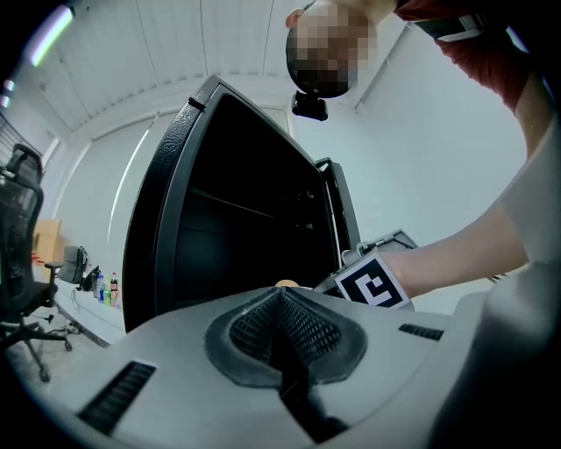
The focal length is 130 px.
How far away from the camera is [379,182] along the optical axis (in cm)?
106.3

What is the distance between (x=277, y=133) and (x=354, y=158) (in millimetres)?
1175

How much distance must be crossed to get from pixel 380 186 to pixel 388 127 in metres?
1.145

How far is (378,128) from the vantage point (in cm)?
127.7

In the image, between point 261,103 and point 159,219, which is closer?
point 159,219

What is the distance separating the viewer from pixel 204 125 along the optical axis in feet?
0.404

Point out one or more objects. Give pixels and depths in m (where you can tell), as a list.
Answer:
- open fridge door [337,210]: 0.365 m
- office chair [21,255]

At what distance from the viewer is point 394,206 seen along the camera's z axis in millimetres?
1015

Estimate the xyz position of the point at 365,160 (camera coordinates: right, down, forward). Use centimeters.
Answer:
(84.3, -63.6, 110.9)

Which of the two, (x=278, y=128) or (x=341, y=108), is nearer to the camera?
(x=278, y=128)

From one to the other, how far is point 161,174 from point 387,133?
7.349 feet

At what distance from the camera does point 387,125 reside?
1.287 meters

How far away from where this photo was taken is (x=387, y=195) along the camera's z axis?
103.8cm

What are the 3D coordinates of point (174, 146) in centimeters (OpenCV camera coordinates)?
(-10.4, -7.7, 9.9)

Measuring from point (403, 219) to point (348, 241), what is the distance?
1199mm

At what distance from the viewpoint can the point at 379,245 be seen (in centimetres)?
16.8

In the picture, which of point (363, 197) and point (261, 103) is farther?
point (261, 103)

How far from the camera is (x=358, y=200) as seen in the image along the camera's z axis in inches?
38.94
